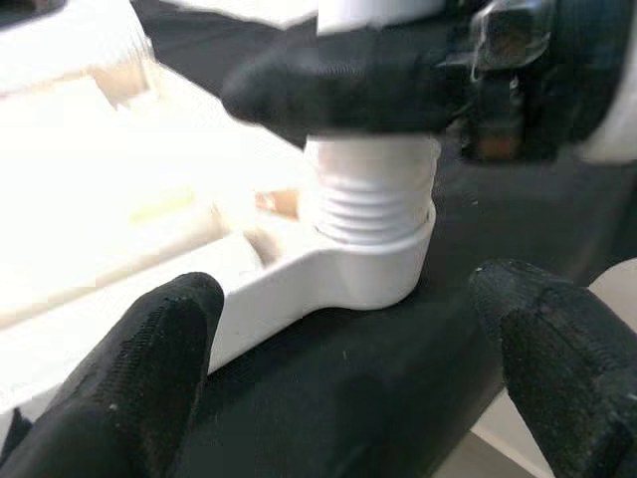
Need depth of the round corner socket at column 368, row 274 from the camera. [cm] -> The round corner socket at column 368, row 274 sits about 16.2 centimetres away.
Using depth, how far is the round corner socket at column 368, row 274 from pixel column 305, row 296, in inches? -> Roughly 1.1 inches.
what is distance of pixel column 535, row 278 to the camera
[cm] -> Roughly 8.2 centimetres from the viewpoint.
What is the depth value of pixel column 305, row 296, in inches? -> Its depth is about 6.1 inches.
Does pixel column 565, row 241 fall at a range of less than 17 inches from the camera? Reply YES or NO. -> YES
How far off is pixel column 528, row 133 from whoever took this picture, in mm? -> I'd say 96 millimetres.
